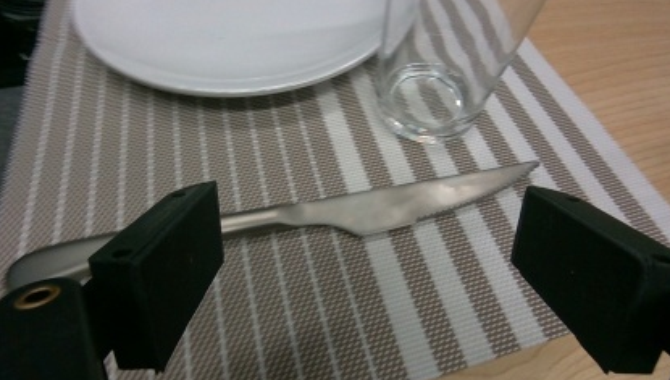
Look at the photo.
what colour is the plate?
the plate is white.

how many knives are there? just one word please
one

What's the z-distance of the knife at (373, 209) from the camera?
155 millimetres or so.

Depth estimate for point (414, 146), please.
That's 181 millimetres.

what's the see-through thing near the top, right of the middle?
a drinking glass

Which one's further back, the mat at (317, 304) or point (594, 311)?
The mat at (317, 304), I'd say.

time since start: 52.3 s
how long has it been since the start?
it's been 52.3 seconds since the start.

